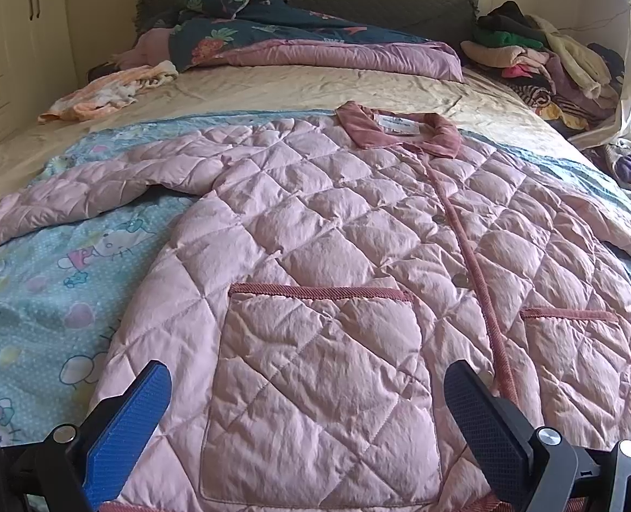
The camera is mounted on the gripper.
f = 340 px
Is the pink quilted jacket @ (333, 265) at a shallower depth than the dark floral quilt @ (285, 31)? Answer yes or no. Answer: Yes.
